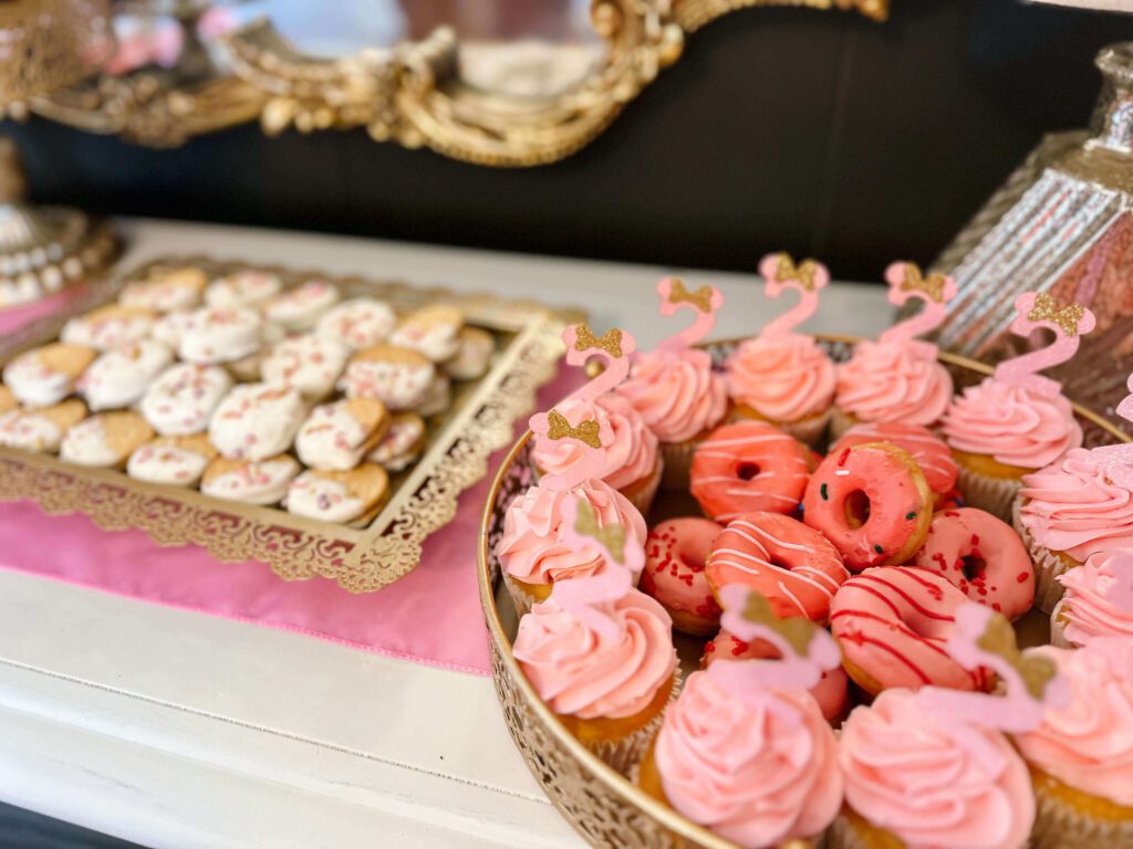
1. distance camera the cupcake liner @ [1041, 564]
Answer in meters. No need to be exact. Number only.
0.50
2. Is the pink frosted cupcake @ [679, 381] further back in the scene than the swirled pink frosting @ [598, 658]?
Yes.
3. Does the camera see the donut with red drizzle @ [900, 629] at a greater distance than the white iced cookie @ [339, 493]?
No.
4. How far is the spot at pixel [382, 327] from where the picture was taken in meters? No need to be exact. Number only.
0.71
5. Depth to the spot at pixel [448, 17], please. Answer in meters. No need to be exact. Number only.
0.76
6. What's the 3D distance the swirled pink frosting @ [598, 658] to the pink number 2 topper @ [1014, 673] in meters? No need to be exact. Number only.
0.15
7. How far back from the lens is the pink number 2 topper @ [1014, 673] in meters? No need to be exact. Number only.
0.38
